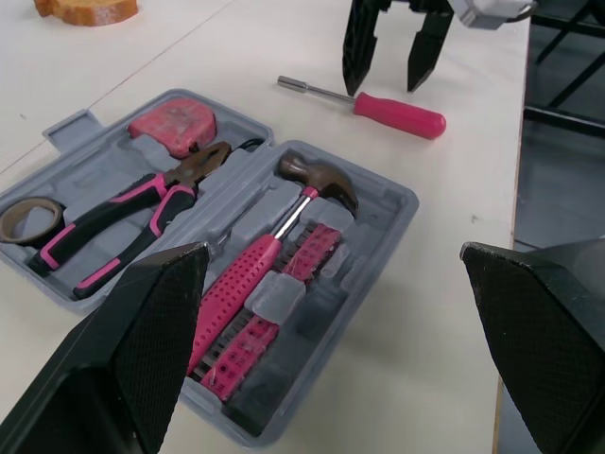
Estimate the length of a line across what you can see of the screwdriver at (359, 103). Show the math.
Real size ≈ 17.5 cm
Edges: (277, 79), (444, 129)
Apparent size = √((444 - 277)² + (129 - 79)²) = 174 px
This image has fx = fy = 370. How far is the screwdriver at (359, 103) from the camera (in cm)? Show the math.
Distance = focal length · real size / apparent size = 370 · 17.5 / 174 = 37.2 cm
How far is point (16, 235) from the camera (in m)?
0.245
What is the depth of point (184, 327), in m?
0.083
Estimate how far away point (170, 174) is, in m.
0.281
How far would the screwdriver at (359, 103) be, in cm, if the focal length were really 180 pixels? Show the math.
Distance = focal length · real size / apparent size = 180 · 17.5 / 174 = 18.1 cm
